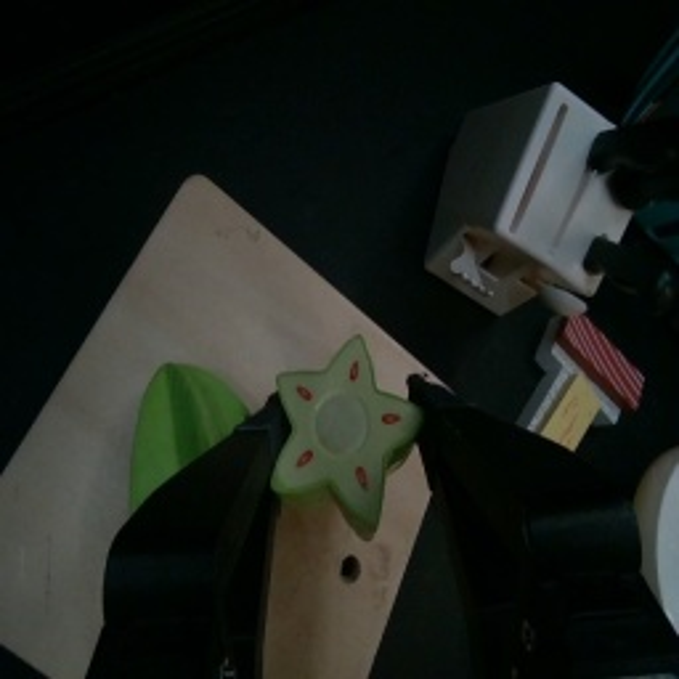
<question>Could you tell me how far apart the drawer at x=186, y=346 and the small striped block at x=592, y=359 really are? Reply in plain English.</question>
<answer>0.28 metres</answer>
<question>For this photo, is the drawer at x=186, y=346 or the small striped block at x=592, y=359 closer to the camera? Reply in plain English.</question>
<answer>That's the drawer.</answer>
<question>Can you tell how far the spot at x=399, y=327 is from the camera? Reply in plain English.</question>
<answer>The depth is 0.29 metres.</answer>
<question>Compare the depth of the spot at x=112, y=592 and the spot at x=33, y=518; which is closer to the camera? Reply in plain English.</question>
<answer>Going with the spot at x=112, y=592.</answer>
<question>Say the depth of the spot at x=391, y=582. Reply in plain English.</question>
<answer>I'd estimate 0.18 metres.</answer>
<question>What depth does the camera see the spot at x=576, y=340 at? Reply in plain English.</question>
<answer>Looks like 0.30 metres.</answer>
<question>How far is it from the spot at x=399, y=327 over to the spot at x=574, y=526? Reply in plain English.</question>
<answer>Straight line: 0.22 metres.</answer>
